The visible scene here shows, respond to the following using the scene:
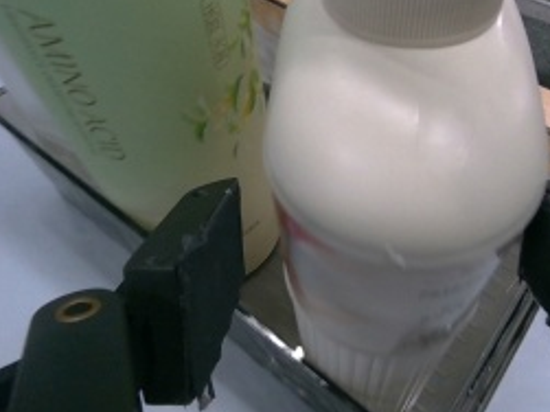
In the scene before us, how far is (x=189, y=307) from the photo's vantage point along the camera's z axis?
0.074 m

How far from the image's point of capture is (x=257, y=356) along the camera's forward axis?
225 mm

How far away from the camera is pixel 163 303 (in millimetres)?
73

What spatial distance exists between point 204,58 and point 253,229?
103 millimetres

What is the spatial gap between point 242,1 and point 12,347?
0.695 feet

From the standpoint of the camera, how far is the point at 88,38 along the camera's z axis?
0.425 feet

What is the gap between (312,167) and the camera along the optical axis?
0.267ft

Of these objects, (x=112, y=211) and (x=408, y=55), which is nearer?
(x=408, y=55)

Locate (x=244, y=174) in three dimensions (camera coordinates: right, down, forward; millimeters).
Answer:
(-12, -13, 199)

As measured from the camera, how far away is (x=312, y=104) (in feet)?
0.274

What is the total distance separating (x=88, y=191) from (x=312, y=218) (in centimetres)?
15.6

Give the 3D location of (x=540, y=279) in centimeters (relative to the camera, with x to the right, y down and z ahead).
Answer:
(5.0, 1.4, 8.5)

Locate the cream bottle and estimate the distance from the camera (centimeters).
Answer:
[408,163], 7.0 centimeters

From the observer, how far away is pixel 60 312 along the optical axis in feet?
0.227

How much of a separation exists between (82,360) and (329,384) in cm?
11.3

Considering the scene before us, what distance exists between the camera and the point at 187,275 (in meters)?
0.073

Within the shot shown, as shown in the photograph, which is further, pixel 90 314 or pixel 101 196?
pixel 101 196

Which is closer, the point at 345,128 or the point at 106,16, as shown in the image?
the point at 345,128
